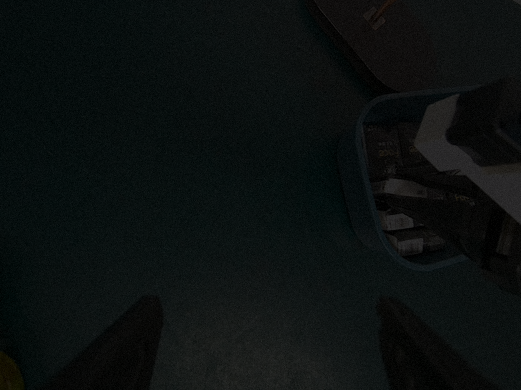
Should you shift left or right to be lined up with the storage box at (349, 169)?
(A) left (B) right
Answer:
B
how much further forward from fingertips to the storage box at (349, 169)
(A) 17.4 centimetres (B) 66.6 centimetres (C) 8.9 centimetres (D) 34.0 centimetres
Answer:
A
